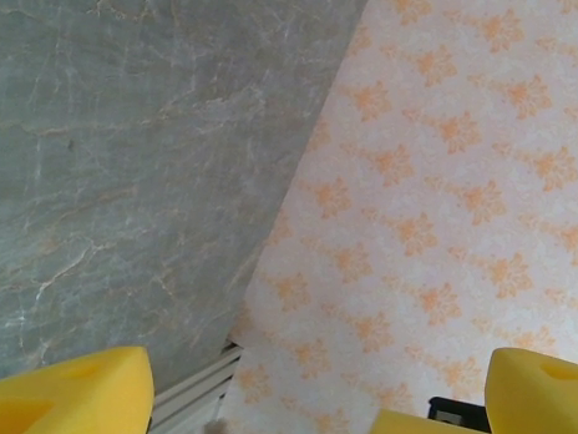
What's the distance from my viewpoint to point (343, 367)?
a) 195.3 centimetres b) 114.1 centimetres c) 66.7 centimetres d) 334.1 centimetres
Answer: c) 66.7 centimetres
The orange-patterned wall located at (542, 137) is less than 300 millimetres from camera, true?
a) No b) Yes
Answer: a) No
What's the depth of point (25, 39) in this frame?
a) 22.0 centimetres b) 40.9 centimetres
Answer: a) 22.0 centimetres
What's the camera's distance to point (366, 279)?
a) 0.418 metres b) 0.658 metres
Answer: b) 0.658 metres
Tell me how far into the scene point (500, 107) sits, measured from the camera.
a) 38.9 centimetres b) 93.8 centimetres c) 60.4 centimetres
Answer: c) 60.4 centimetres
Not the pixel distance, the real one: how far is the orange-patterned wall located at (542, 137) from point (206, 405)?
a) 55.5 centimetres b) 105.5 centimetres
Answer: a) 55.5 centimetres
